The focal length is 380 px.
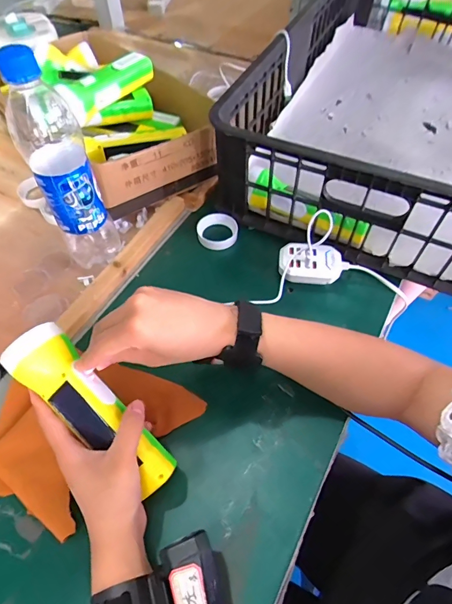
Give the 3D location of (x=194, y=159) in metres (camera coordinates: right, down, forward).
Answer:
(-0.042, -0.189, 0.516)

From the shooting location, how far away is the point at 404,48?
782mm

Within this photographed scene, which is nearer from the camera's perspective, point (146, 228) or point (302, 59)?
point (146, 228)

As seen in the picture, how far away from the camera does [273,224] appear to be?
52.1cm

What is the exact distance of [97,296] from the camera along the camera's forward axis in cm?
44.9

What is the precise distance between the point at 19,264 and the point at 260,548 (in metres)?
0.439

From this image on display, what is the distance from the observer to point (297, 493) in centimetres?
33.9

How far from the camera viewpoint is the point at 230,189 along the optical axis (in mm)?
509

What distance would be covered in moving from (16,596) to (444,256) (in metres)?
0.534

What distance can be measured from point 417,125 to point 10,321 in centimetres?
72.4

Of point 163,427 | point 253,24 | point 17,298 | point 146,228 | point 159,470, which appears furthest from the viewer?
point 253,24

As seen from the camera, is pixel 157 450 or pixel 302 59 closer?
pixel 157 450

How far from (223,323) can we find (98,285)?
0.685ft

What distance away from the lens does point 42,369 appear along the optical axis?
0.311 meters

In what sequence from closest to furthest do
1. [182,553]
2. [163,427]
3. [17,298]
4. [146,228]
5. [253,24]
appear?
[182,553], [163,427], [17,298], [146,228], [253,24]

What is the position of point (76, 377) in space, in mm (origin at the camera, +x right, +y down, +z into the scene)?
(-125, 63, 315)

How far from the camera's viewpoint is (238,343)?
0.309 m

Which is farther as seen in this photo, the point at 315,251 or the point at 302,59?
the point at 302,59

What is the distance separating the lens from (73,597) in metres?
0.294

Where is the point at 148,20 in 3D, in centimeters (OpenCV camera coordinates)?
(-18.5, -67.6, 95.0)

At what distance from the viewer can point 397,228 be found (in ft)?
1.456

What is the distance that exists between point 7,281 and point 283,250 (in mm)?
350

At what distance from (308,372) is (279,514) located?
130 millimetres
